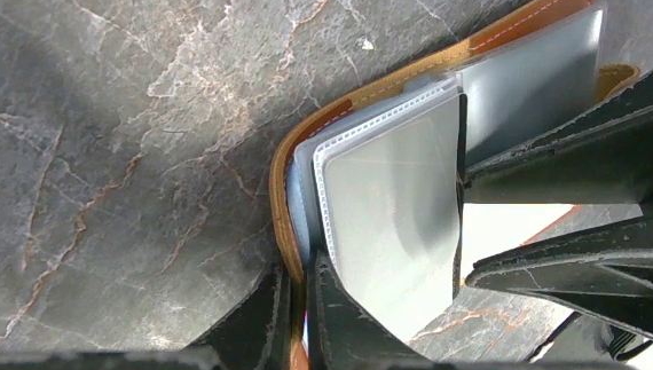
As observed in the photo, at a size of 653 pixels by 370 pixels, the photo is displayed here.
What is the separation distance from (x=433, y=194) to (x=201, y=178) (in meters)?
0.073

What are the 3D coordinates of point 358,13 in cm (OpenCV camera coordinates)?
(0.8, -4.6, 13.5)

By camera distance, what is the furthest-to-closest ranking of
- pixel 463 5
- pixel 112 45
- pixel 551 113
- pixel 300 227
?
pixel 551 113, pixel 463 5, pixel 300 227, pixel 112 45

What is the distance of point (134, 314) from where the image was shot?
134 millimetres

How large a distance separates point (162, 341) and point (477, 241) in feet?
0.392

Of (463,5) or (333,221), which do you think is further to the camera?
(463,5)

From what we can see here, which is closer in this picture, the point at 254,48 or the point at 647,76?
the point at 254,48

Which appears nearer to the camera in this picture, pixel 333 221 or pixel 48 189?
pixel 48 189

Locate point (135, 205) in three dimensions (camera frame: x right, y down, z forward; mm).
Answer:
(-48, 5, 122)

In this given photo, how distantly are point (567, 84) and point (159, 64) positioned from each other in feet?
0.464

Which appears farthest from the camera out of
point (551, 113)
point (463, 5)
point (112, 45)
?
point (551, 113)

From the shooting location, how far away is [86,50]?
0.102 m

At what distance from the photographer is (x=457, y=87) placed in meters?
0.149

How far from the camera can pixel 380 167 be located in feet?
0.452

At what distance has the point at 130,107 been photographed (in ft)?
0.366

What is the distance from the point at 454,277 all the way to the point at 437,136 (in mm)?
62

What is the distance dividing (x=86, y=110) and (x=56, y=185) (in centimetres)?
1.9

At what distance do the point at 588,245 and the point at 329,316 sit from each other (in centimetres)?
8.8

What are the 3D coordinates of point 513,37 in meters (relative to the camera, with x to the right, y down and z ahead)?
(0.061, -0.049, 0.166)

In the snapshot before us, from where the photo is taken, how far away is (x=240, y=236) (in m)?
0.143

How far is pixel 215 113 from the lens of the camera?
124 millimetres

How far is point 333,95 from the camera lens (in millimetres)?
141

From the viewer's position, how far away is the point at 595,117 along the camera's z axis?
15.2 centimetres
